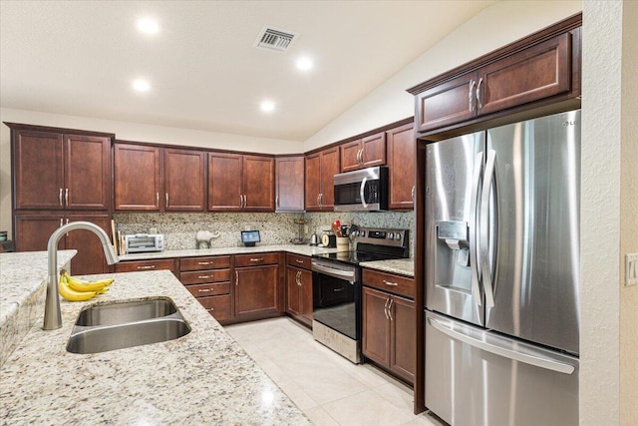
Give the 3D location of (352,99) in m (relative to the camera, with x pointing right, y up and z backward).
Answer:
(0.40, 1.35, -4.06)

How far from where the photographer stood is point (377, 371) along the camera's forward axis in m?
2.98

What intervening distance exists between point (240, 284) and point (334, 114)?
246cm

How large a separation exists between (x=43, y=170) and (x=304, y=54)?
2793 millimetres

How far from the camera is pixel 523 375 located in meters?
1.68

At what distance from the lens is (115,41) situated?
2701 millimetres

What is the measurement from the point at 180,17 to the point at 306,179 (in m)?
2.43

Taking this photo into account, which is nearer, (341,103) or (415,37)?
(415,37)

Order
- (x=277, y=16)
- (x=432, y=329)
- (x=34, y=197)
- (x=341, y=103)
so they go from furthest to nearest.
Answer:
(x=341, y=103) > (x=34, y=197) > (x=277, y=16) > (x=432, y=329)

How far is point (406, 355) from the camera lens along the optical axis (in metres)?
2.59

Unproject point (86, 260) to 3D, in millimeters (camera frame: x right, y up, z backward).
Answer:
(-2373, -488, -3477)

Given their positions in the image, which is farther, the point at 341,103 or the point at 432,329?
the point at 341,103

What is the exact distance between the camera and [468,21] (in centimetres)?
288

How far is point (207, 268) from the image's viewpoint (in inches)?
157

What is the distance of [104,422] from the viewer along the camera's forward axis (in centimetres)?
73

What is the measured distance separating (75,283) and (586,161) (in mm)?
2504

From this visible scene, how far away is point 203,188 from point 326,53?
2224 mm

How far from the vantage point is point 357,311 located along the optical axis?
3080 mm

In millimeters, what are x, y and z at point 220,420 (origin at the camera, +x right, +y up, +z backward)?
(-212, -447, -735)

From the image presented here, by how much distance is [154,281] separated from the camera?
2.19 metres

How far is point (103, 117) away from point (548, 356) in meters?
4.60

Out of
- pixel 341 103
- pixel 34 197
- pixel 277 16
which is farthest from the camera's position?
pixel 341 103
